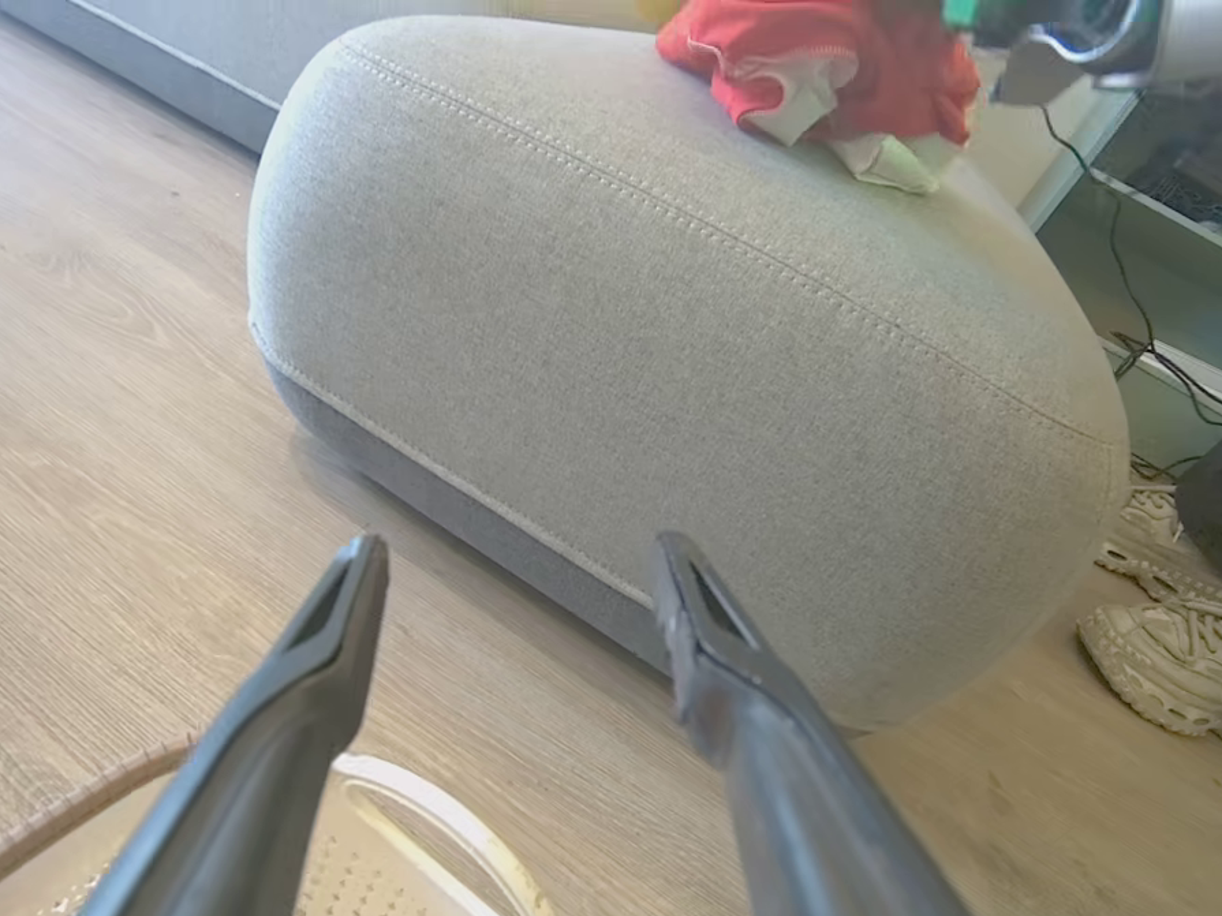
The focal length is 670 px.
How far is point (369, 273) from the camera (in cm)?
41.9
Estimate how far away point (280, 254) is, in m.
0.448
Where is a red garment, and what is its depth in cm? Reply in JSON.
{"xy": [748, 43], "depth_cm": 36.8}
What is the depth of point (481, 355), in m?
0.411
